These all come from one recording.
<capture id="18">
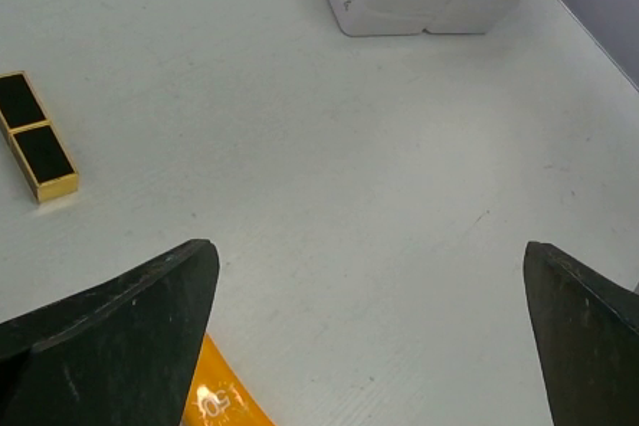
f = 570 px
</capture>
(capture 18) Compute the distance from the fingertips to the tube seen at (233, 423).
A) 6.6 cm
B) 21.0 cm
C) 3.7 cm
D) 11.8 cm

B

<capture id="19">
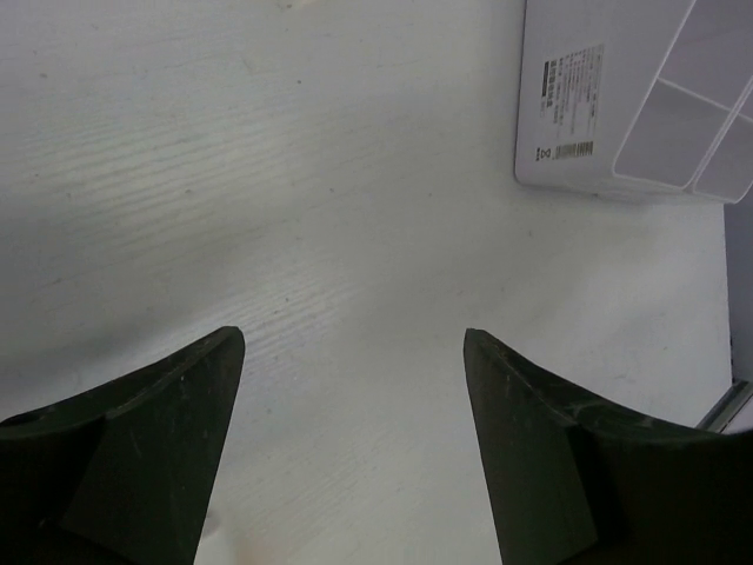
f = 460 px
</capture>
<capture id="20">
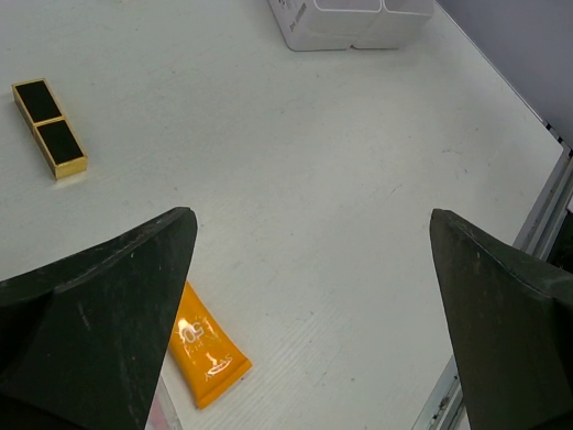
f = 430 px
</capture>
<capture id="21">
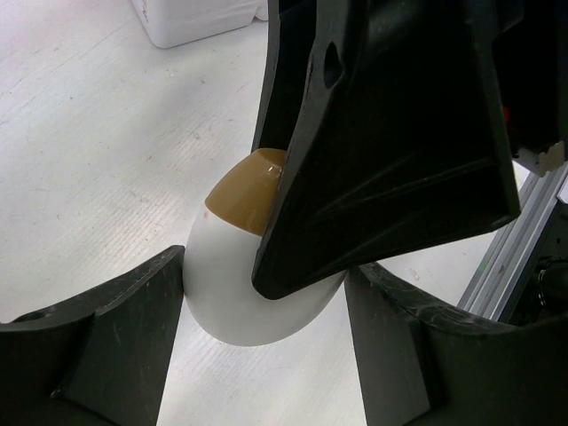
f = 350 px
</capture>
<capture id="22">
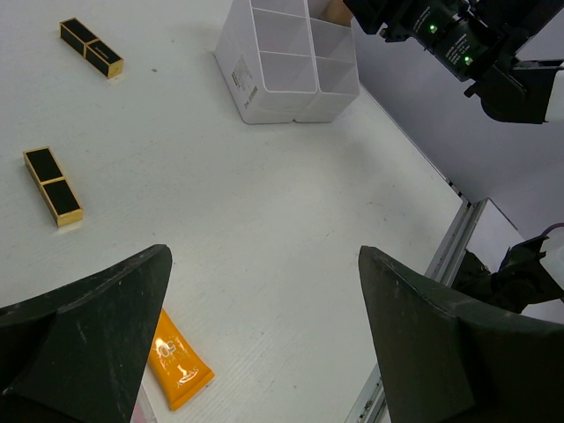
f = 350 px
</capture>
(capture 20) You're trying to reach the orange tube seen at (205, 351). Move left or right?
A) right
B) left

B

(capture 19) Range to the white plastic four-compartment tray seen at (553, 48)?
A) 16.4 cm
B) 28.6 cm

B

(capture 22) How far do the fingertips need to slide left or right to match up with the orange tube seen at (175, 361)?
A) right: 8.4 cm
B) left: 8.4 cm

B

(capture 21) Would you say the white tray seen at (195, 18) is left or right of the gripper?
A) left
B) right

A

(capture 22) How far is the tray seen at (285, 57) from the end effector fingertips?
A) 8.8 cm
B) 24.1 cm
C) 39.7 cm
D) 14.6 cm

C

